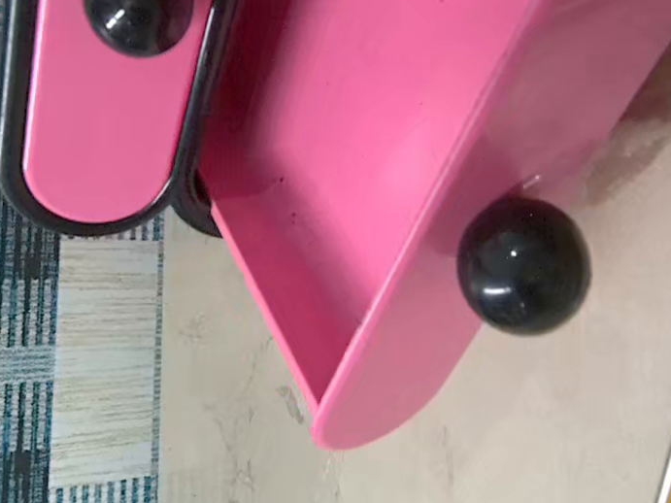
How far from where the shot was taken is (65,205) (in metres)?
0.24

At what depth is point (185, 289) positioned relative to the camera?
0.65m

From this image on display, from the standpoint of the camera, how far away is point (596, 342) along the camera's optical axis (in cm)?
23.6

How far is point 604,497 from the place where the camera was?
235 mm

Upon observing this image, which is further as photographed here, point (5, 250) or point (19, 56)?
point (5, 250)

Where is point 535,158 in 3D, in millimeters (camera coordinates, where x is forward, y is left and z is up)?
(161, -49, 22)

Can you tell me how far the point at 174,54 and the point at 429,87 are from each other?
0.282 ft

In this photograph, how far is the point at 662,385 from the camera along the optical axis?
0.703 feet

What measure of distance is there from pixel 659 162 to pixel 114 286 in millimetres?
671

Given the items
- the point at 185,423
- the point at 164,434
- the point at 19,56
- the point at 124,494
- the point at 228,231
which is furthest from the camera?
the point at 124,494

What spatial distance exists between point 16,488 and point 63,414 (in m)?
0.08

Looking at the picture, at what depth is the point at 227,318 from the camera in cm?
55.0

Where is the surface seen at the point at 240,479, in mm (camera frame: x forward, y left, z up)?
(524, 75, -163)

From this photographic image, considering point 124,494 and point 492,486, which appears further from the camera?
point 124,494

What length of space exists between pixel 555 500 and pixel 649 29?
6.70 inches

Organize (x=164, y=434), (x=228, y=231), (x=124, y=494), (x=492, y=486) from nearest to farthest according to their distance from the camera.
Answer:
(x=228, y=231) < (x=492, y=486) < (x=164, y=434) < (x=124, y=494)

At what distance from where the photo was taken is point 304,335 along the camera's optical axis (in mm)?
230

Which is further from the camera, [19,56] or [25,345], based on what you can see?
[25,345]

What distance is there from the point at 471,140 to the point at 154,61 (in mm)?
120

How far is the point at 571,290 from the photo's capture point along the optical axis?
0.15 metres

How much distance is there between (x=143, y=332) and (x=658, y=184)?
67.4 cm

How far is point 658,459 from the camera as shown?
0.22 metres

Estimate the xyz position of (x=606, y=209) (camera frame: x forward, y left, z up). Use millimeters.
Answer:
(231, -95, 15)
